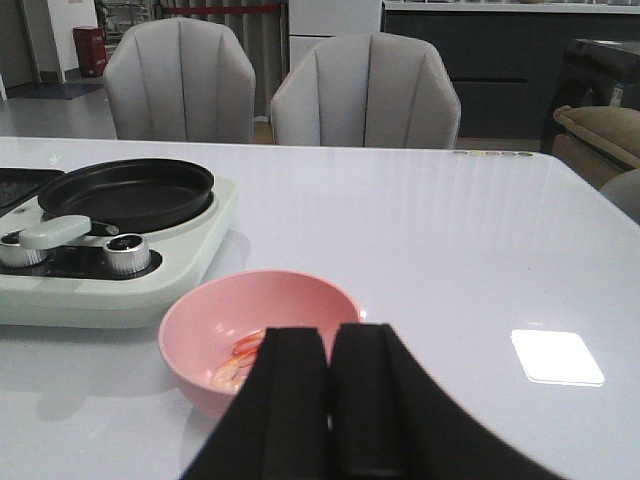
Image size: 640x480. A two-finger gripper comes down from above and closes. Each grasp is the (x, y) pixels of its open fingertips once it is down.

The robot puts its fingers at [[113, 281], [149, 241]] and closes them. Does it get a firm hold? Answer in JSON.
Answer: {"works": true}

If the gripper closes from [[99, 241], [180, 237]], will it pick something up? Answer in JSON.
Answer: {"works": false, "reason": "misses"}

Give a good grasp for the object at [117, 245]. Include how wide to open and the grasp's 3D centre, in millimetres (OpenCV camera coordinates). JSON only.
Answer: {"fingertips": [[93, 259], [164, 260]], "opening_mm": 55, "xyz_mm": [-149, 25, 391]}

